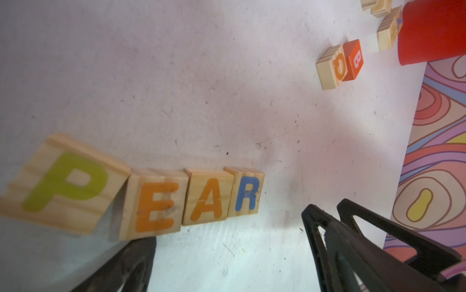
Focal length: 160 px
Based on the wrist camera, what up or down move of the end effector aligns it with the block near (x=211, y=183) in cm?
up: 2.3

Quick one: depth of the block near (x=211, y=183) in cm? Leave out the unit.
9.9

Would the gripper have to move left or right to meet the block near (x=211, y=183)?
left

